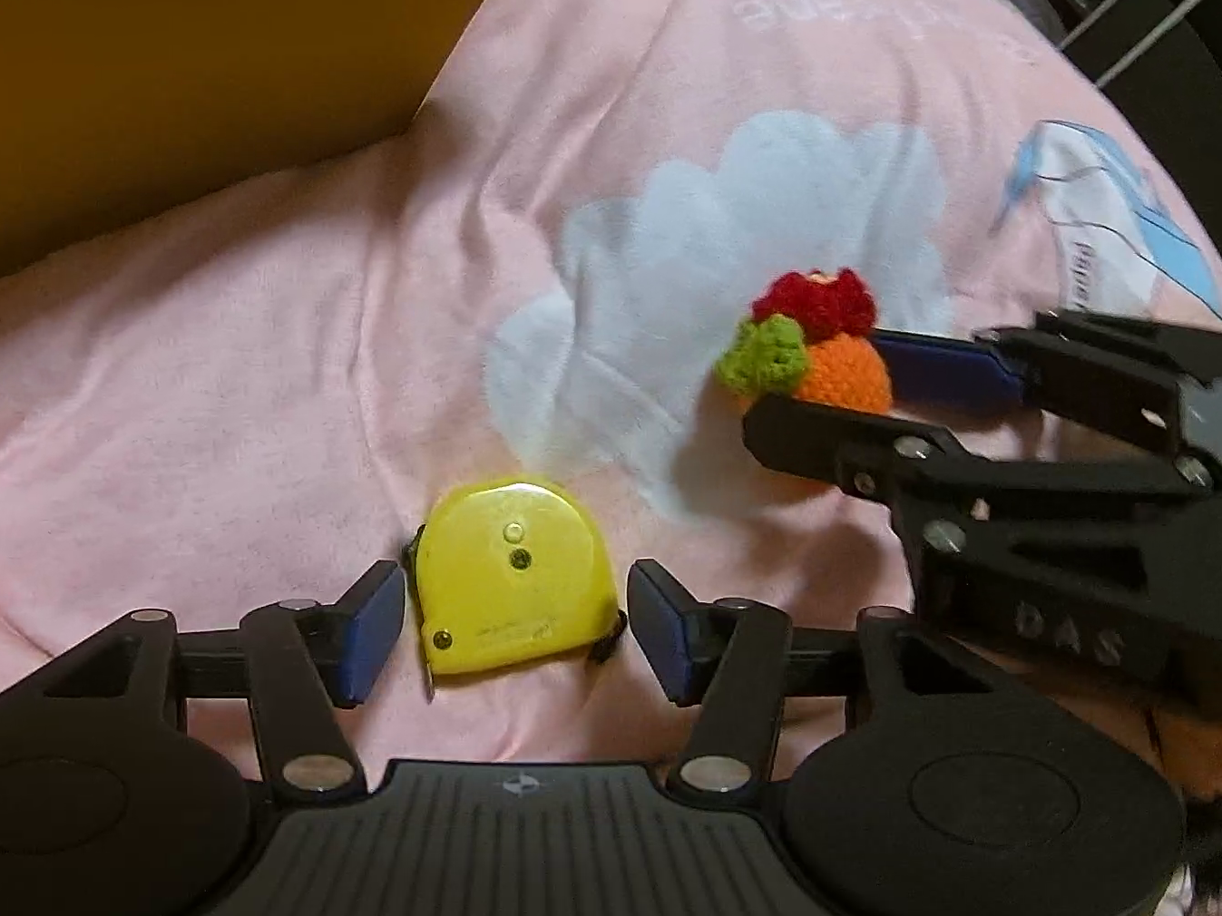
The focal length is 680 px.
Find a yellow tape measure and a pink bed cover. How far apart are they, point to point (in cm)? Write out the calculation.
Yellow tape measure: pixel (516, 588), depth ≈ 15.4 cm
Pink bed cover: pixel (199, 352), depth ≈ 16.5 cm
Difference across the image ≈ 10.1 cm
Depth difference = 16.5 - 15.4 = 1.1 cm
Distance = √(difference across the image² + depth difference²) = √(10.1² + 1.1²) = 10.2 cm
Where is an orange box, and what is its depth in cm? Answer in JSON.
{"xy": [108, 80], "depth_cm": 12.6}
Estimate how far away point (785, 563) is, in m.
0.165
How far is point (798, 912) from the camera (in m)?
0.041
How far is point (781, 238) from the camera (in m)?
0.186
